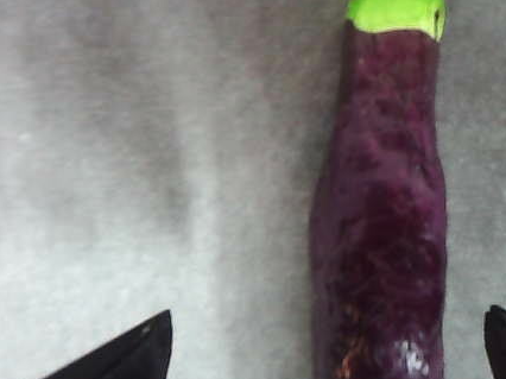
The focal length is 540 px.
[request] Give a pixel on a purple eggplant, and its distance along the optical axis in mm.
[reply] (383, 288), 122 millimetres
